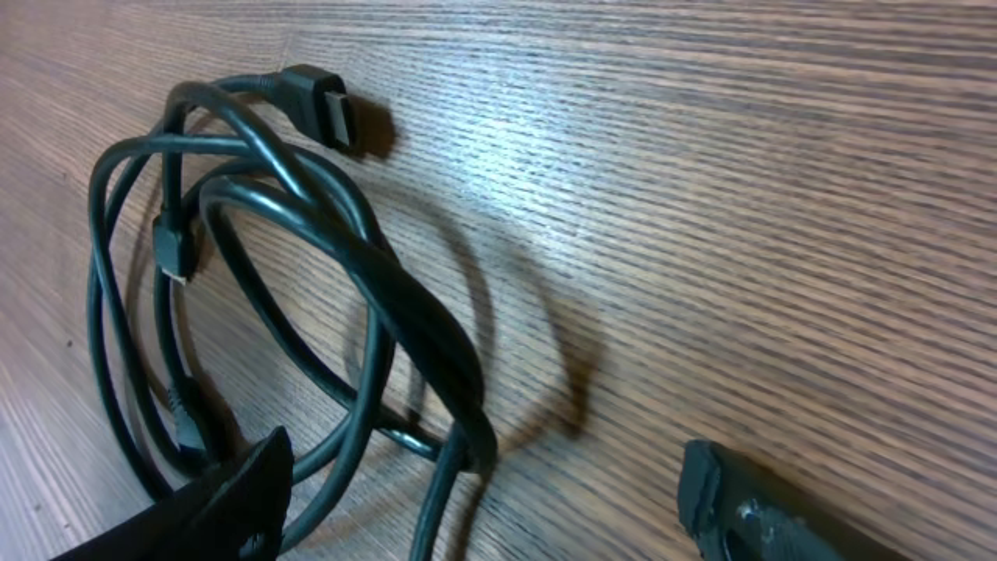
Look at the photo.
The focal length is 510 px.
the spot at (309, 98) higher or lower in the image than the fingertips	higher
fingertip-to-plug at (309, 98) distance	4.4 inches
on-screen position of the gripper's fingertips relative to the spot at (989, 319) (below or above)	below
